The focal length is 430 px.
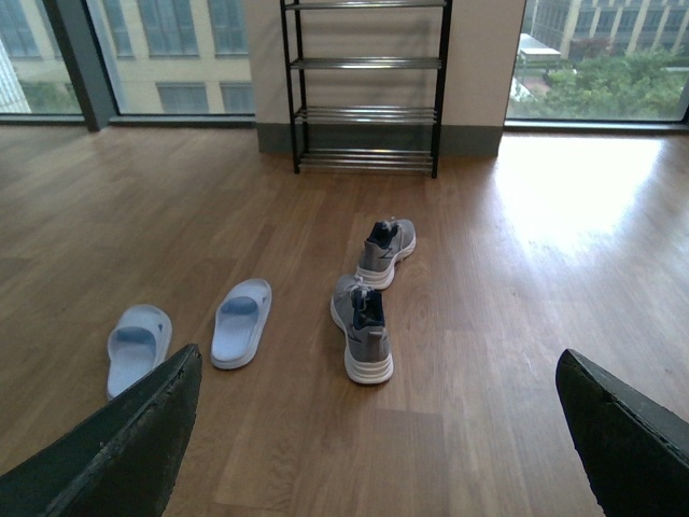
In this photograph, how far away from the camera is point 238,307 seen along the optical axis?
0.87m

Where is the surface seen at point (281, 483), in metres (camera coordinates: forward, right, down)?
(0.597, -0.089, 0.307)

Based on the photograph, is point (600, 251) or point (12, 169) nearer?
point (600, 251)

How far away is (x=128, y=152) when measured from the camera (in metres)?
1.78

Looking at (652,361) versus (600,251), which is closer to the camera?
(652,361)

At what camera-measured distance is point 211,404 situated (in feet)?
2.34

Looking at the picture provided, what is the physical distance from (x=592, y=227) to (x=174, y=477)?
133.8 cm

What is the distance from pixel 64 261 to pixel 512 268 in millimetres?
1113

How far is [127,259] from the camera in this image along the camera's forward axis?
107.7 centimetres

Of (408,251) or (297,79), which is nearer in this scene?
(408,251)

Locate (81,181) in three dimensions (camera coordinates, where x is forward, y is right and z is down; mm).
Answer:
(1506, -934, -291)

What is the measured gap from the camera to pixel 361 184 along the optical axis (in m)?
1.47

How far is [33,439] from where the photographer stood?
0.66 meters

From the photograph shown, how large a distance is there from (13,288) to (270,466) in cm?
79.0

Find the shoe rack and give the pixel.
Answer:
(366, 87)

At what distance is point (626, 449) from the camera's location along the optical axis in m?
0.08

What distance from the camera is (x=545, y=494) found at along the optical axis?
1.892 ft

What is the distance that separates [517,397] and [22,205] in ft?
4.97
